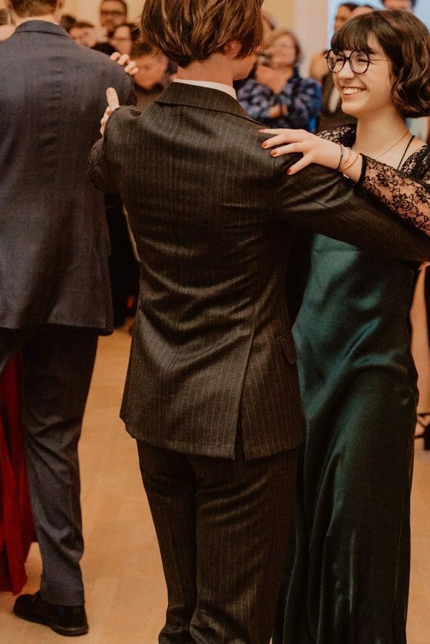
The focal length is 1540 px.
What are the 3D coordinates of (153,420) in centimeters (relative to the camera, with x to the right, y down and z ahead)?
(-10, 15, 239)

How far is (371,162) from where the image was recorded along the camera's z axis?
2306 mm

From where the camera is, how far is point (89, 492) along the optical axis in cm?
505

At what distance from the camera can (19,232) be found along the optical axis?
142 inches

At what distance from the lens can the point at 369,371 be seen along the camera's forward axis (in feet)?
8.58

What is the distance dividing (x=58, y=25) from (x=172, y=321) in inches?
57.0

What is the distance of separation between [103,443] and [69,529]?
1843mm

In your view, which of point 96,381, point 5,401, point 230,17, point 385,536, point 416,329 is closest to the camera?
point 230,17

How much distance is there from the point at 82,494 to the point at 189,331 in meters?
2.84

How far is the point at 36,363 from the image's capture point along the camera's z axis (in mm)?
3764

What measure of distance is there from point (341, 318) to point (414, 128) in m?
3.36

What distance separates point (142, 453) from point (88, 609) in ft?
5.36

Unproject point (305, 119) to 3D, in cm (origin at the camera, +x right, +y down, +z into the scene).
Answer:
(45, -101, 771)

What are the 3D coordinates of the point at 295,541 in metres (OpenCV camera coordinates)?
(0.14, 0.39, 2.71)

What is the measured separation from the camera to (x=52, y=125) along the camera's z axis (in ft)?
11.7

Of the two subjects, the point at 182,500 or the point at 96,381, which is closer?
the point at 182,500

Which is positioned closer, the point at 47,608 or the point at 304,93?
the point at 47,608

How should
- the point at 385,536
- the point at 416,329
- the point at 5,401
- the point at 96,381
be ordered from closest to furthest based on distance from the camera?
the point at 385,536
the point at 5,401
the point at 416,329
the point at 96,381

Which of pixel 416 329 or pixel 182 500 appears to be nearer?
pixel 182 500

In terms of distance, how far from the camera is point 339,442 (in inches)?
104

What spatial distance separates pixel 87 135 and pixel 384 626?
58.5 inches

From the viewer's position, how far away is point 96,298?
3.67m

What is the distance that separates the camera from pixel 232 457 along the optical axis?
2322mm
